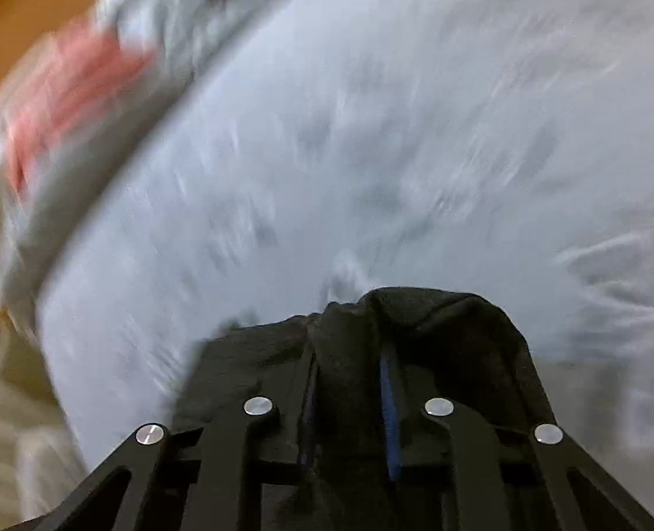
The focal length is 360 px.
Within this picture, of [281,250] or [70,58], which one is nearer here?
[281,250]

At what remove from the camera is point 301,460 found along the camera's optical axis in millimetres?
67

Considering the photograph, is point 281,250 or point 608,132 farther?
point 281,250

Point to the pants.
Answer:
[350,339]

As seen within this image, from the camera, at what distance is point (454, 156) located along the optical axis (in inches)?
9.17

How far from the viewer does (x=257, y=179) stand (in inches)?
13.44

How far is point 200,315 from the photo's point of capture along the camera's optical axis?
0.963ft

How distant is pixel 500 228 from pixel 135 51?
2.961ft

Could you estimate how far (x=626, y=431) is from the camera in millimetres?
109

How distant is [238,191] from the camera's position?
348 millimetres

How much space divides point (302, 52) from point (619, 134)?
42.2 centimetres

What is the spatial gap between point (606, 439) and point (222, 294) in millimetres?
283

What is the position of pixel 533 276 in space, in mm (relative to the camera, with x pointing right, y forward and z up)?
(110, 170, -7)

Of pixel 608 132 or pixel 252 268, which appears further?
pixel 252 268

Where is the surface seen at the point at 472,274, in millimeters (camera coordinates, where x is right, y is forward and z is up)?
(81, 190, -6)

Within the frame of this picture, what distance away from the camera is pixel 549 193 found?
0.18 m

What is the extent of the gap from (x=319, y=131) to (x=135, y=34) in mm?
879

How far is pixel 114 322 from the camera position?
14.78 inches
